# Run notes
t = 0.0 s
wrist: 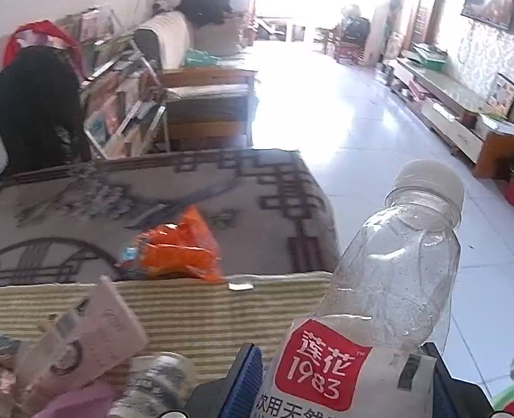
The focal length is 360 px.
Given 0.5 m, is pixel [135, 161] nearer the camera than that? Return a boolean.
False

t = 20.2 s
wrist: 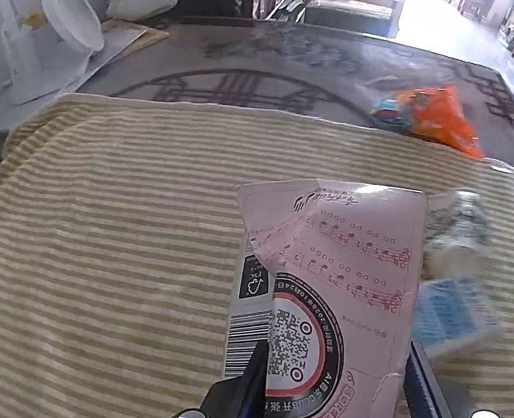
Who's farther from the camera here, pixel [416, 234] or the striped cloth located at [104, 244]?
striped cloth located at [104, 244]

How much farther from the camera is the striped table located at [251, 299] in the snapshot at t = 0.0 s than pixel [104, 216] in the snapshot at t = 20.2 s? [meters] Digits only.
0.102

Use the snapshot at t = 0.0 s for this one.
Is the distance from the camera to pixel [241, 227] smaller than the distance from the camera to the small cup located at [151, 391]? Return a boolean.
False

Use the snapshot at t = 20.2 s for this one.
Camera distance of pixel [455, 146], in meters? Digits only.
0.378

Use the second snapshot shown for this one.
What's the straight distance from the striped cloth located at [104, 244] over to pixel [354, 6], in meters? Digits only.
2.003

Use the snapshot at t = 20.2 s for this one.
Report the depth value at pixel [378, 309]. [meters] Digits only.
0.102

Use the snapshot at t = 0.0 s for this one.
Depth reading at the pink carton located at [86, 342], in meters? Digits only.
0.303

